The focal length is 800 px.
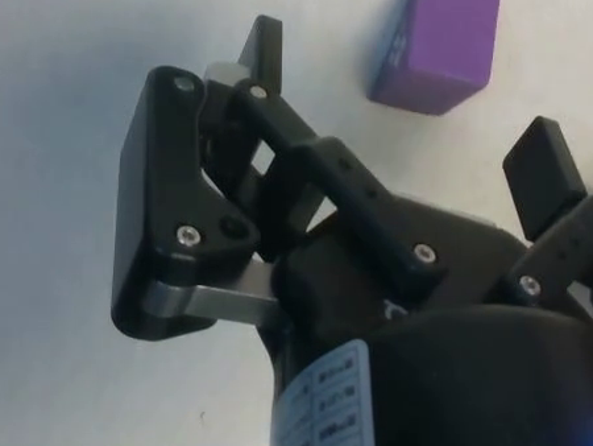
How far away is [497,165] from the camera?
0.324m

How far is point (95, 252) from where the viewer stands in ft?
1.145

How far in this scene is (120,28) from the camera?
0.947 ft

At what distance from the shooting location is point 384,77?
0.948 feet

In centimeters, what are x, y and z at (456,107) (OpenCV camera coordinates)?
(6.2, -4.4, 30.9)

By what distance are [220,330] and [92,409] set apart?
0.281 ft

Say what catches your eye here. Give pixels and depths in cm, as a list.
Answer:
- block (440, 48): 26.6 cm

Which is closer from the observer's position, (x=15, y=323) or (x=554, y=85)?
(x=554, y=85)

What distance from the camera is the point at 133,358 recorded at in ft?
1.268

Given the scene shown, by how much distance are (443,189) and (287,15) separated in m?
0.099

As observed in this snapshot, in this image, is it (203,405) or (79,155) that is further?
(203,405)

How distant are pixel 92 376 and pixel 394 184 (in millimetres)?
179

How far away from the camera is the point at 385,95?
0.296m

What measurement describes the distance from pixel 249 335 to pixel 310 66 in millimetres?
141

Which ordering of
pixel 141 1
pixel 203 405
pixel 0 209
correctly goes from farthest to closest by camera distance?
pixel 203 405
pixel 0 209
pixel 141 1

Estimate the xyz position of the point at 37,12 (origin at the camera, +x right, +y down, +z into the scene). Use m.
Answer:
(-0.093, -0.075, 0.285)

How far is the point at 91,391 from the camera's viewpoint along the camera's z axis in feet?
1.311

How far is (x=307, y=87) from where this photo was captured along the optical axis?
0.993 ft
